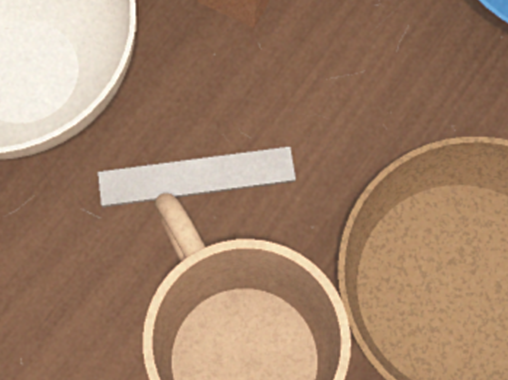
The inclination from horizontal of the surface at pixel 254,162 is 0°.
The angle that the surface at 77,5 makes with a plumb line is 44°.
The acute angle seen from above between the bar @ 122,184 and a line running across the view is 8°.
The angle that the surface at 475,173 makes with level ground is 68°.
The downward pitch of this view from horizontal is 73°.
